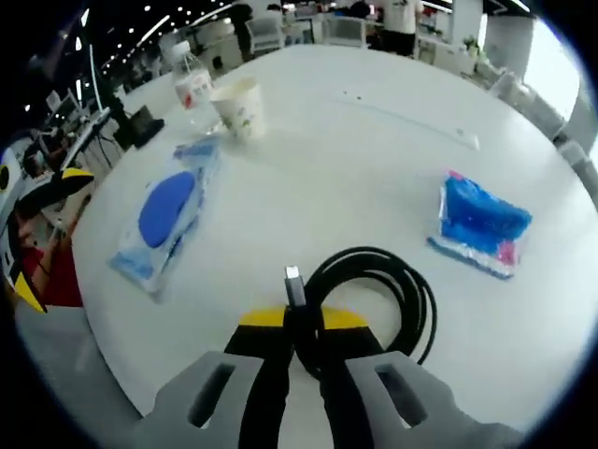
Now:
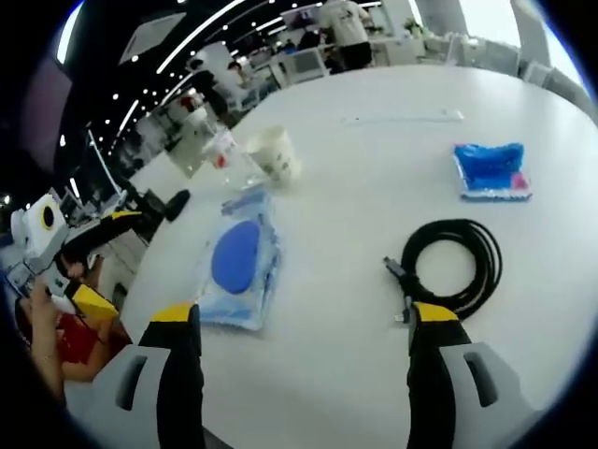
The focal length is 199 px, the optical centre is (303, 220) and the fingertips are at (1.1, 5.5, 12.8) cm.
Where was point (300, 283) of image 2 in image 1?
[208, 259]
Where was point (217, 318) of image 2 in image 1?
[126, 267]
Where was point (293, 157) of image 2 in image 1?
[260, 116]
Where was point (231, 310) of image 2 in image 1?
[139, 263]
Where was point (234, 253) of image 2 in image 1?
[163, 203]
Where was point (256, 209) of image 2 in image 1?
[203, 161]
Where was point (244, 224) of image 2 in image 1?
[183, 175]
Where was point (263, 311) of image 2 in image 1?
[162, 276]
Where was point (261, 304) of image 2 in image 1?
[161, 268]
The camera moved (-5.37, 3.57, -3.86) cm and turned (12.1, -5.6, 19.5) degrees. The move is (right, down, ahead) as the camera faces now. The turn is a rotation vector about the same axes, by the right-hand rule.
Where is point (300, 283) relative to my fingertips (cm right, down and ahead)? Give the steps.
In image 1: (208, 259)
Lens distortion: too large to triangulate
Depth ≈ 20.5 cm
Right of the camera ≈ -0.3 cm
Down from the camera ≈ 6.8 cm
From the fingertips = (right, down, depth) − fingertips = (-0.3, 6.8, 20.5) − (1.1, 5.5, 12.8) = (-1.4, 1.3, 7.7) cm
Between the fingers? no
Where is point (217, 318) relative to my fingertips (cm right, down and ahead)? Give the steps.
In image 1: (126, 267)
Lens distortion: too large to triangulate
Depth ≈ 18.9 cm
Right of the camera ≈ -9.6 cm
Down from the camera ≈ 11.0 cm
From the fingertips = (right, down, depth) − fingertips = (-9.6, 11.0, 18.9) − (1.1, 5.5, 12.8) = (-10.7, 5.5, 6.1) cm
Between the fingers? no
